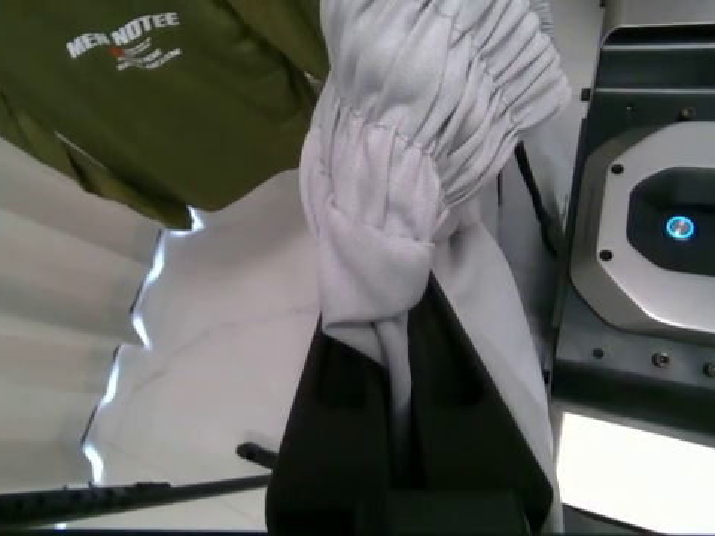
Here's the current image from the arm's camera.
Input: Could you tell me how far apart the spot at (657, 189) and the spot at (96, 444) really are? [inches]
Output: Around 62.5 inches, point to point.
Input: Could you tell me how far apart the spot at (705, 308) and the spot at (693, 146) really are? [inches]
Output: Around 4.2 inches, point to point.
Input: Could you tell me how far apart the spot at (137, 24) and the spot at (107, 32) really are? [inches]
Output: Around 1.4 inches, point to point.
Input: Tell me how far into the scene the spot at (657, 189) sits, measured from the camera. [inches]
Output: Depth: 12.6 inches.
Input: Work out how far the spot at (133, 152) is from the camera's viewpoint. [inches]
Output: It's roughly 28.3 inches from the lens.
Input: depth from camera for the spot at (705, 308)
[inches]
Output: Estimated at 11.4 inches.
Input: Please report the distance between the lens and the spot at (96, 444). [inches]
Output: It's about 55.8 inches away.
